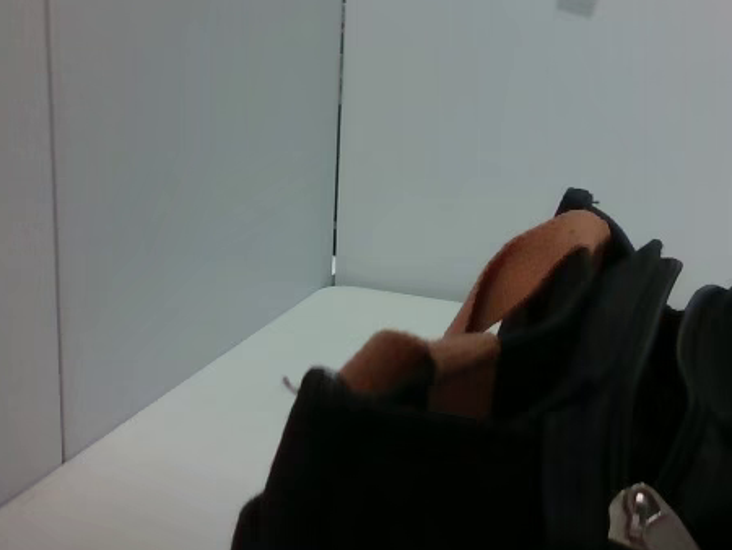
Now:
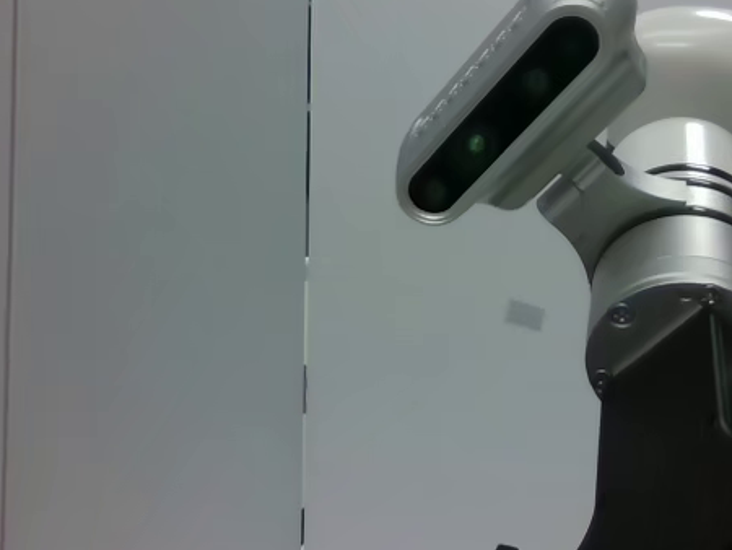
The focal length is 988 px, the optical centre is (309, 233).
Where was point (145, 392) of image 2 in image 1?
[186, 69]
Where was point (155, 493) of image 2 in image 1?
[198, 171]
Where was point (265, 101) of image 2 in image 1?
out of view
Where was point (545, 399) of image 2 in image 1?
[591, 89]
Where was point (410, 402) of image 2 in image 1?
[450, 93]
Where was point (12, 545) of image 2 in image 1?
[65, 208]
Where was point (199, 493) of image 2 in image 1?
[240, 174]
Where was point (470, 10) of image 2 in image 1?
out of view
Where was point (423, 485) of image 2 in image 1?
[459, 175]
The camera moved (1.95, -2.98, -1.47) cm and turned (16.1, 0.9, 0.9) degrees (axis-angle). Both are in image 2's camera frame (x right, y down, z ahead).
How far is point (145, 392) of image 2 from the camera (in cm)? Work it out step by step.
In image 1: (186, 69)
Lens distortion: small
Corrected for the turn = (186, 69) rotated by (-16.1, -0.9, -0.9) degrees = (171, 351)
Disparity in y = 351 − 392 = -41 px
Pixels from centre = 351 − 233 = 118 px
Depth = (focal length × move down − pixels from centre × move ahead) ÷ disparity = (988 × (-2.98) − 118 × (-1.47)) ÷ (-41) = (-2944.24 − (-173.46)) ÷ (-41) = -2770.78 ÷ (-41) = 67.6 cm
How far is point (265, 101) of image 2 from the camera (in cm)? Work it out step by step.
In image 1: out of view, so can't triangulate
Depth ≈ 84.5 cm
